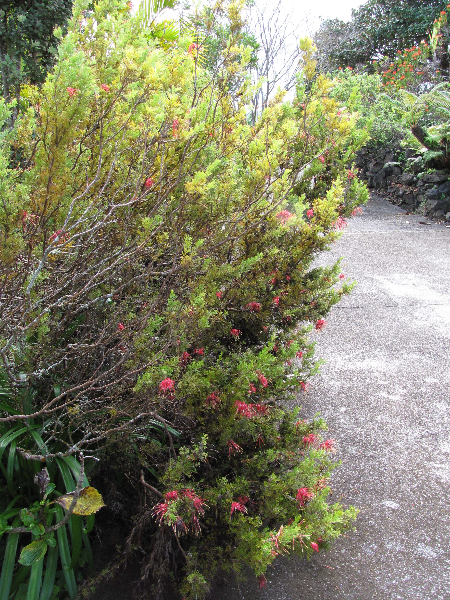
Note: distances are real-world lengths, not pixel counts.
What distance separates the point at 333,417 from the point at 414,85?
14250 mm

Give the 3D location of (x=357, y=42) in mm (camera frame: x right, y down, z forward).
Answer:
(6190, -12060, 19172)

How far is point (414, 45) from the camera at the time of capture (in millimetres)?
17094

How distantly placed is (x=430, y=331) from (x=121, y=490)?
394 centimetres

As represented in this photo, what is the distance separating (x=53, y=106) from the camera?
5.22 ft

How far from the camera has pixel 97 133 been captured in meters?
2.17

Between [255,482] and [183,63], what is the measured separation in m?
2.44

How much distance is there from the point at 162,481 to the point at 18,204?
1.29 metres

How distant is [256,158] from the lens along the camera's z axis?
246 centimetres

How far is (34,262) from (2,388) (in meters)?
0.67

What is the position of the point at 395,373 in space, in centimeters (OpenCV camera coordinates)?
(164, 70, 394)

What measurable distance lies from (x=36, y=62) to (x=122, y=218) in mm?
3776

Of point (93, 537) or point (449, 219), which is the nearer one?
point (93, 537)

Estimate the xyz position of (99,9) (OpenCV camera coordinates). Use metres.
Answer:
(-0.73, -1.68, 2.37)

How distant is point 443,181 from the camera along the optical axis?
10.3 m

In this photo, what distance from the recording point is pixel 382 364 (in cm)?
409

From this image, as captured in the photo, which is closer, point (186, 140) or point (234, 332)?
point (186, 140)

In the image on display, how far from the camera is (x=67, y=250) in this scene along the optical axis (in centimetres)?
195

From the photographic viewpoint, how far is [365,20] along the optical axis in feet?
63.4

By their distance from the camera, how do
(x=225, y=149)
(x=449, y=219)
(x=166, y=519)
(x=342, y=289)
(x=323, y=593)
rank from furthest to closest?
(x=449, y=219) > (x=342, y=289) > (x=225, y=149) > (x=323, y=593) > (x=166, y=519)

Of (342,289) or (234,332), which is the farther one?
(342,289)

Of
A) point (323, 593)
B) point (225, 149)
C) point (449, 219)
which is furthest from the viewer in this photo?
point (449, 219)

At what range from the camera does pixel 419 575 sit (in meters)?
2.08
